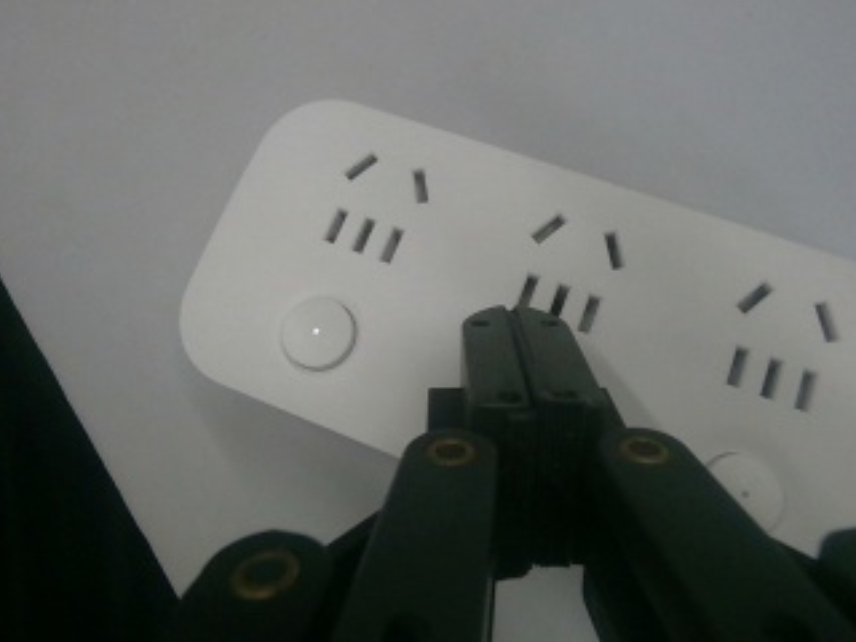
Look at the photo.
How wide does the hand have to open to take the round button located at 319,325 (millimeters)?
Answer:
15
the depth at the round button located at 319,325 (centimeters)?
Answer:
11.6
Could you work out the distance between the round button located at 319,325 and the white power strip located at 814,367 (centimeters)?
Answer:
9.5
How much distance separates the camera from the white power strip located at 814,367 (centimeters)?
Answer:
10.9
